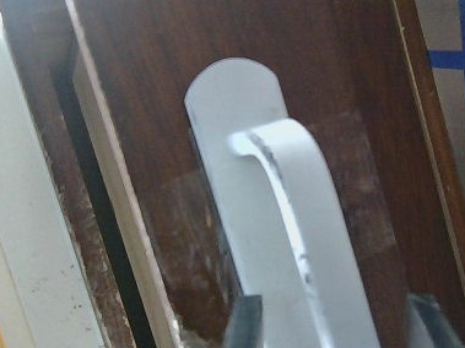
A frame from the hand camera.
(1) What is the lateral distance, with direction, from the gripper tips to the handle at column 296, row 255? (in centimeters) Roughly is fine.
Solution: left by 1
